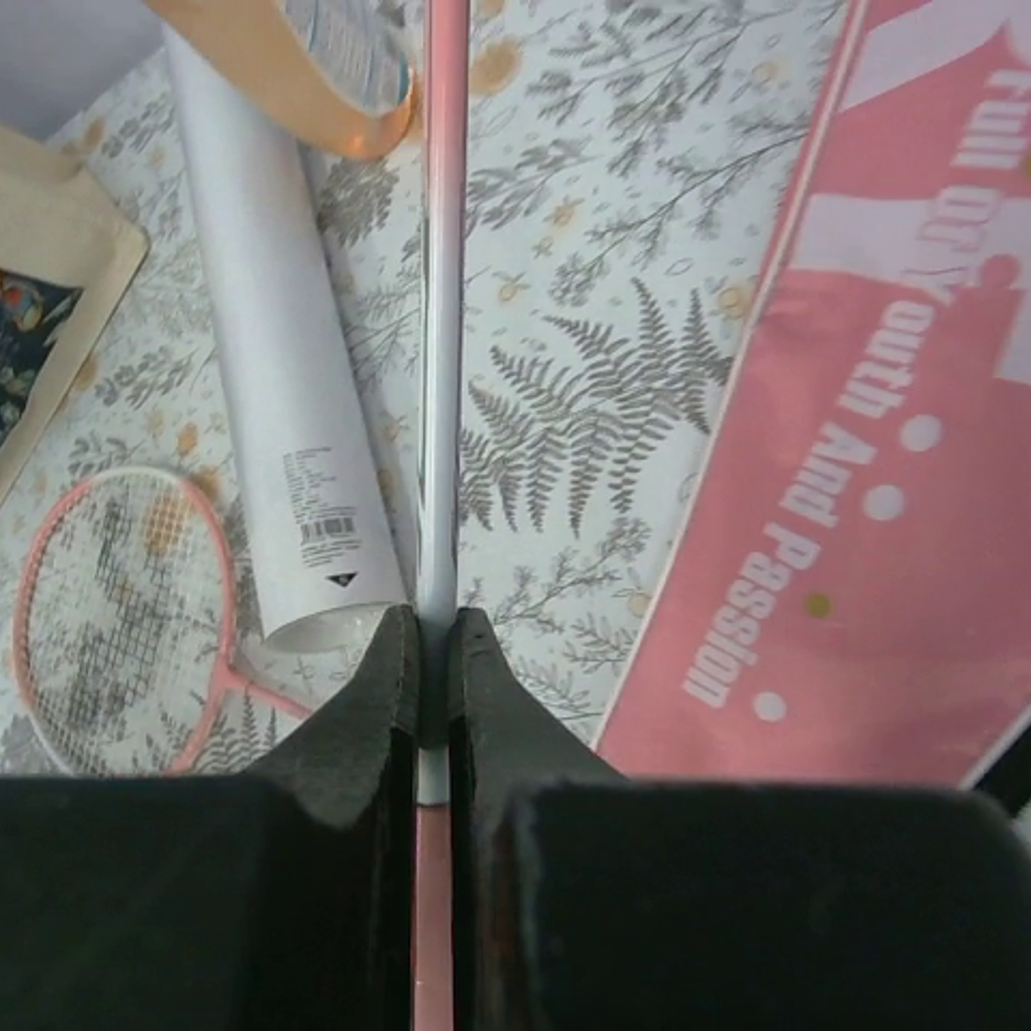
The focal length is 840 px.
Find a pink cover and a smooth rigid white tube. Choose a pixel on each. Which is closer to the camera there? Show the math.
Pink cover: pixel (894, 574), depth: about 26.2 cm
Smooth rigid white tube: pixel (327, 570), depth: about 35.3 cm
Comparison: 26.2 < 35.3
Answer: pink cover
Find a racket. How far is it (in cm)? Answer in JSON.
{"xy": [125, 675], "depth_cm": 51.8}
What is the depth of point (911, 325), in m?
0.27
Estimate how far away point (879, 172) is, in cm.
28.4
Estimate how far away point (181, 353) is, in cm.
53.9
